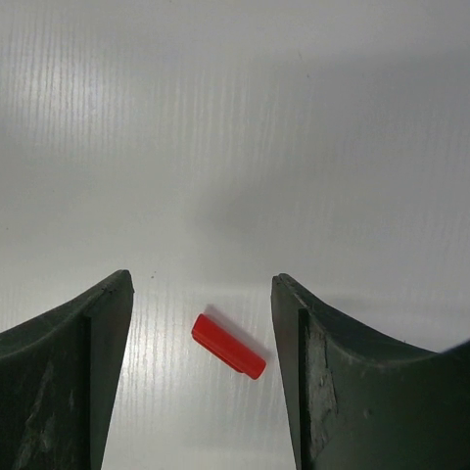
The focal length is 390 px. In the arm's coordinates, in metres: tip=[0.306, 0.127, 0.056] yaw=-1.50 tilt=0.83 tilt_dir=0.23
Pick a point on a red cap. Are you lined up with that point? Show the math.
Red cap: pixel (208, 333)
Spot straight below the gripper: (227, 258)
Gap right in the picture ≈ -0.009 m
Gap up in the picture ≈ -0.036 m
Picture right, in the arm's axes = (cos(yaw), sin(yaw)) = (cos(-1.50), sin(-1.50)) = (0.071, -0.997)
Picture up, in the arm's axes = (-sin(yaw), cos(yaw)) = (0.997, 0.071)
Move = gap right × picture right + gap up × picture up = -0.009 × (0.071, -0.997) + (-0.036) × (0.997, 0.071) = (-0.037, 0.006) m
Goal = tip + move = (0.306, 0.127) + (-0.037, 0.006) = (0.269, 0.133) m
Length of the move = √((-0.037)² + 0.006²) = 0.037 m
Lined up (within 0.02 m)? 0.037 ≥ 0.02, so no
